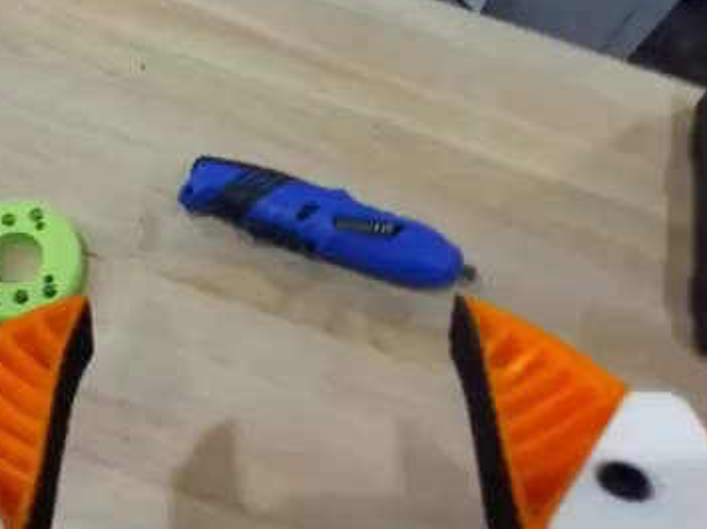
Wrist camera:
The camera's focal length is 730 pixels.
The nearer to the camera, of the surface at <220, 400> and the surface at <676, 38>, is the surface at <220, 400>.
The nearer to the camera, of the surface at <620, 158> and the surface at <449, 466>, is the surface at <449, 466>.
The z-distance from the camera to the surface at <421, 418> is 51.9 cm.
In camera coordinates, the surface at <482, 209> has a depth of 58.0 cm.
The picture puts the surface at <108, 60> at a depth of 55.6 cm.
